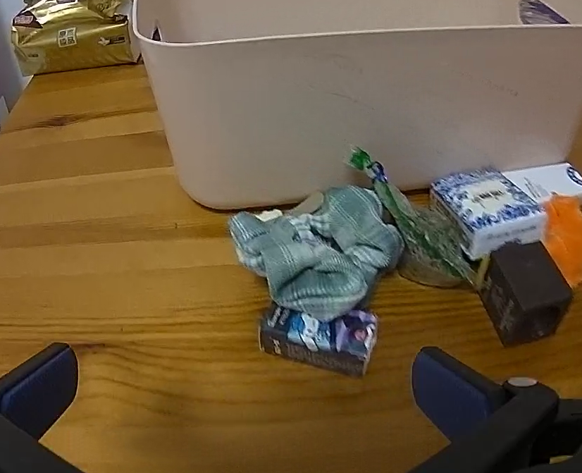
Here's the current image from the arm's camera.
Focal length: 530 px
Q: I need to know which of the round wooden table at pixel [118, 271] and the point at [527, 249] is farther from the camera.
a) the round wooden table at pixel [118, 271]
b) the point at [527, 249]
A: a)
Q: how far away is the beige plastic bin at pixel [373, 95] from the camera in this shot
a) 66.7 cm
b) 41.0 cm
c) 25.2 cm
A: c)
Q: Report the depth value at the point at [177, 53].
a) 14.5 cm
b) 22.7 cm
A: b)
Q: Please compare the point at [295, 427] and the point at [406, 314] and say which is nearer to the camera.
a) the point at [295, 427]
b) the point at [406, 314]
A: a)
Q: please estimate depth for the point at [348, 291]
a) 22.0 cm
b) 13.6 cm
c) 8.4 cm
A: a)
